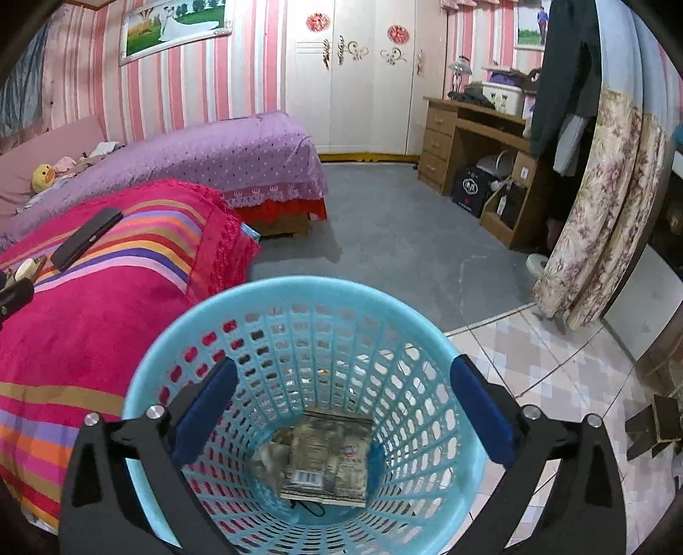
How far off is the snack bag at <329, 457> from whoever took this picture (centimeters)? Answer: around 25.8 cm
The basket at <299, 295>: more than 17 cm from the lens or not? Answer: yes
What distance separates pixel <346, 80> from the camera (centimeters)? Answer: around 184.0 cm
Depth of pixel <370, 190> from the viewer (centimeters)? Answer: around 178.5 cm
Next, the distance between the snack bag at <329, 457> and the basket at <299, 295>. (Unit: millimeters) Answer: around 196 mm
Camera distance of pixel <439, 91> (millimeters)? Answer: around 2038 mm
